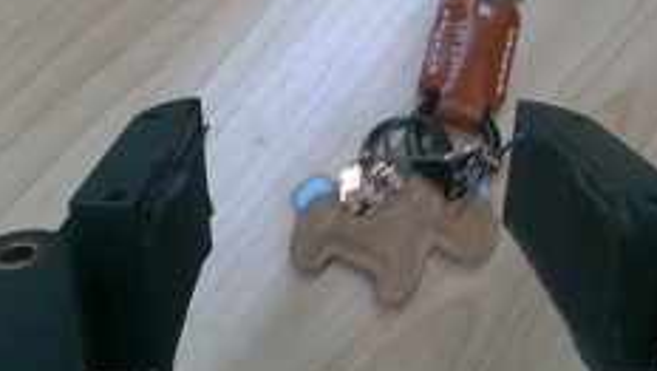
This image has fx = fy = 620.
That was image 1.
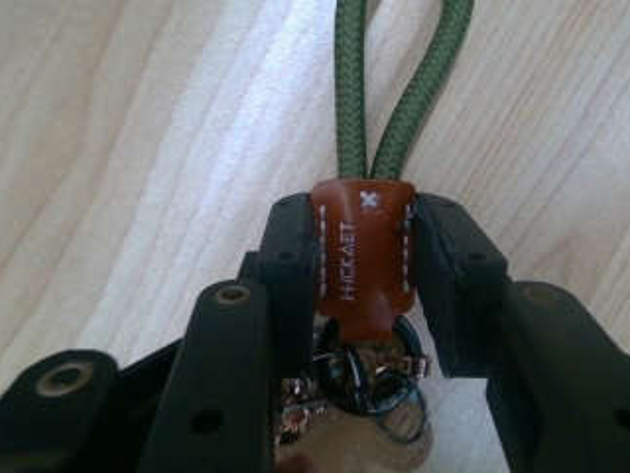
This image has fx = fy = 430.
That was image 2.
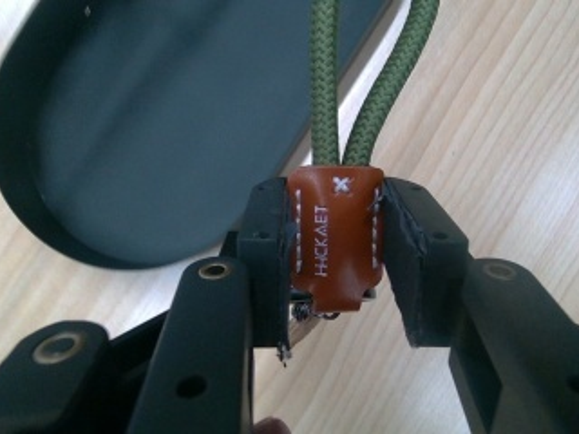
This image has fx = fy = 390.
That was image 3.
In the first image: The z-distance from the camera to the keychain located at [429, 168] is 18 cm.
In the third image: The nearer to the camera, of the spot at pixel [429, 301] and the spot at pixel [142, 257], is the spot at pixel [429, 301].
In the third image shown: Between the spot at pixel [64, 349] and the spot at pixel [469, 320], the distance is 7 cm.
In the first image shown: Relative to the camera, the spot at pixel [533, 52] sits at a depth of 19 cm.
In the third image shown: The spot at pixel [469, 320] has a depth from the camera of 7 cm.
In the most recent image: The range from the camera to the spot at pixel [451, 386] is 22 cm.
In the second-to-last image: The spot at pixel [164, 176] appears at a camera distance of 12 cm.
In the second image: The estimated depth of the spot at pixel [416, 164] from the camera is 11 cm.
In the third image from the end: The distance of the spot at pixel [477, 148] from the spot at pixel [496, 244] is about 3 cm.
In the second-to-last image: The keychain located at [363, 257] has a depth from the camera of 9 cm.
